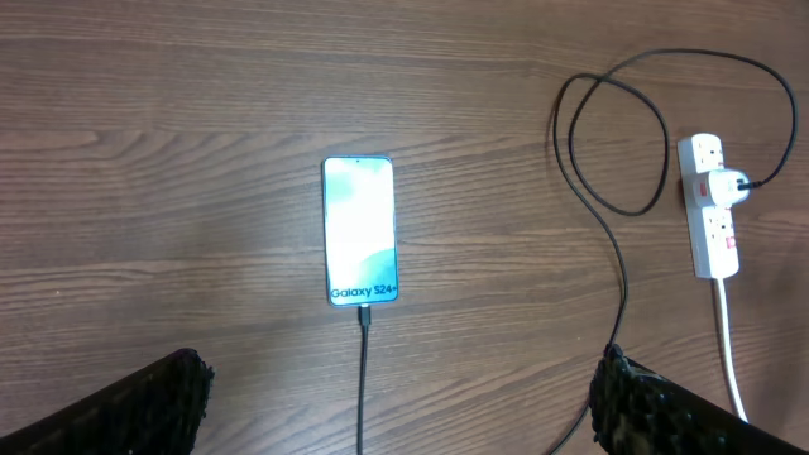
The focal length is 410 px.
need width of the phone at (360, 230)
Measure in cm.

7.9 cm

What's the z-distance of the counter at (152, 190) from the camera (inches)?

I'd say 15.4 in.

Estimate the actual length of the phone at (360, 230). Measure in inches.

I'd put the phone at (360, 230) at 6.3 in.

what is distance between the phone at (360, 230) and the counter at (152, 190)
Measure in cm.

About 20.6 cm, straight-line.

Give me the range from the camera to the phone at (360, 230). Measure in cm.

The phone at (360, 230) sits about 44.4 cm away.

